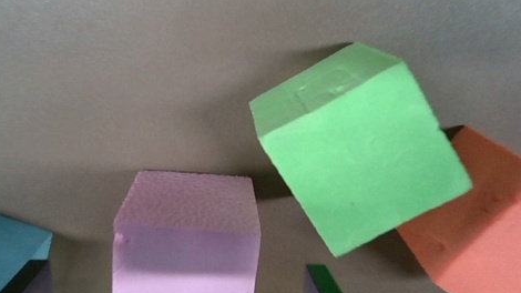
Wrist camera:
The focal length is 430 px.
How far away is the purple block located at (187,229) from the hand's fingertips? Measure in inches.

0.9 in

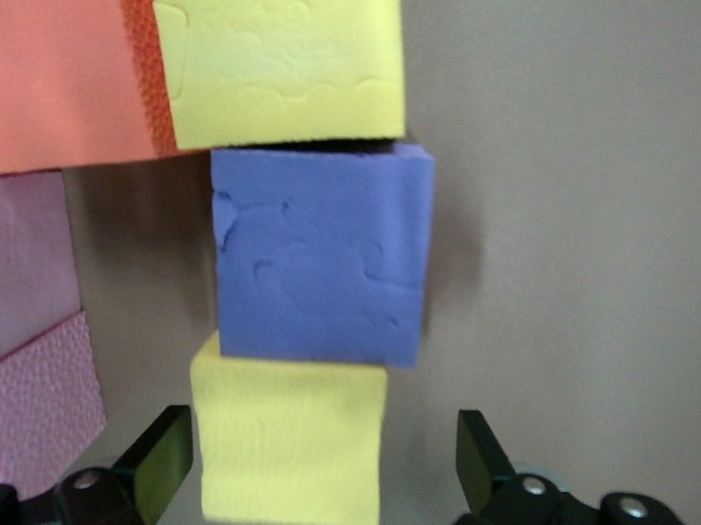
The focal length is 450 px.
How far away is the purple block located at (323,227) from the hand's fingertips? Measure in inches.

3.3 in

